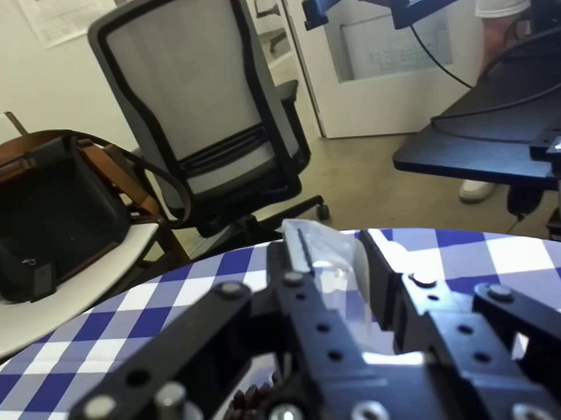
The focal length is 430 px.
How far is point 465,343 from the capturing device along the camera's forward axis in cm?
9.6

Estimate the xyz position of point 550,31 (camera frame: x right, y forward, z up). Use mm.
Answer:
(442, 740, 294)

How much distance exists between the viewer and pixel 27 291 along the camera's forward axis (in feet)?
3.176

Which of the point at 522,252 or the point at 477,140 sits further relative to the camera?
the point at 477,140

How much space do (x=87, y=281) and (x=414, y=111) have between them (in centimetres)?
194.7

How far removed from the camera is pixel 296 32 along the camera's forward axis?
239.6cm

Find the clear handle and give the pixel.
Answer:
(337, 274)

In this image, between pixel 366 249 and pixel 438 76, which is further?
pixel 438 76

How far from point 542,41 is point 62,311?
1028 millimetres

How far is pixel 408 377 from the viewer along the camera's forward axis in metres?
0.093

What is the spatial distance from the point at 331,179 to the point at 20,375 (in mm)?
1896

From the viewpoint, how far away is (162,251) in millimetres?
1093

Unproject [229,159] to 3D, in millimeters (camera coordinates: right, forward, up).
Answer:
(-157, 1298, 154)

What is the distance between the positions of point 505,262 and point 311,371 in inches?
13.55

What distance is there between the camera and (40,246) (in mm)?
988

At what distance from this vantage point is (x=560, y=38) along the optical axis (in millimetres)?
739

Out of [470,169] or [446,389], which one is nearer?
[446,389]

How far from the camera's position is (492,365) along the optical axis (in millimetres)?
90
